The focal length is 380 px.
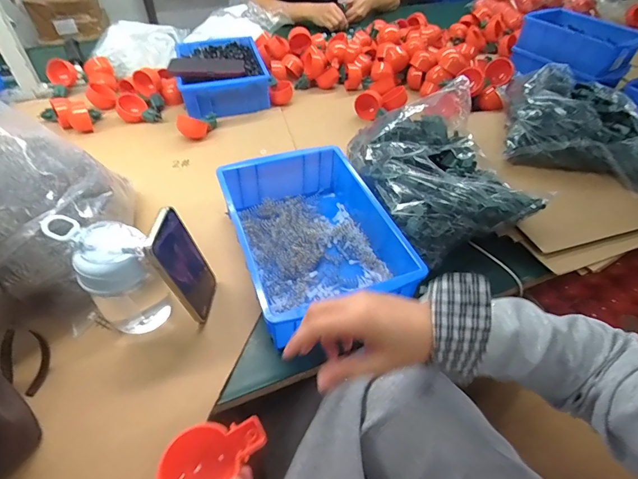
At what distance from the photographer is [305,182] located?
659mm

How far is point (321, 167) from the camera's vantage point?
0.656 meters

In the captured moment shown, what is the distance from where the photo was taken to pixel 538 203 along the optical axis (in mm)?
555

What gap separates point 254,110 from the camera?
922mm

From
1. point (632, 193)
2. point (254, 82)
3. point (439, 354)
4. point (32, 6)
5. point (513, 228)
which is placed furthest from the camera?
point (32, 6)

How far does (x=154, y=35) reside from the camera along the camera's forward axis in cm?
104.9

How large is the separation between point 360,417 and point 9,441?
328 mm

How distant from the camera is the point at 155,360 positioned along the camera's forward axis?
0.468 meters

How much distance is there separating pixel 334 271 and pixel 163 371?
0.843ft

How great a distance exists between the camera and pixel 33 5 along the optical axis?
1.853 metres

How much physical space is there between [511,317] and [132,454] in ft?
1.357

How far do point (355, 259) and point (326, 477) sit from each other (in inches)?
11.00

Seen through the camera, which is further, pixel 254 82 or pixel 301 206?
pixel 254 82

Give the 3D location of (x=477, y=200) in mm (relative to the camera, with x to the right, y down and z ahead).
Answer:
(225, -55, 542)

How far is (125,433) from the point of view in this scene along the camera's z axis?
16.46 inches

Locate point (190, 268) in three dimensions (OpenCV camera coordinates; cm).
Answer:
(-15.9, 3.6, 47.2)

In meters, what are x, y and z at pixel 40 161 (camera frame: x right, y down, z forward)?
(-0.338, -0.094, 0.462)

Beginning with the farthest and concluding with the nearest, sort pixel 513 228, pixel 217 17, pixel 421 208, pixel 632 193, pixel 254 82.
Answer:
1. pixel 217 17
2. pixel 254 82
3. pixel 632 193
4. pixel 513 228
5. pixel 421 208

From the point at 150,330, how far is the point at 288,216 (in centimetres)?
25.5

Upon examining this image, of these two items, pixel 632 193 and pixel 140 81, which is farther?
pixel 140 81

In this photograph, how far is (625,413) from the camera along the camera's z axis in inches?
12.94

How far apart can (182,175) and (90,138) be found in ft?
0.818
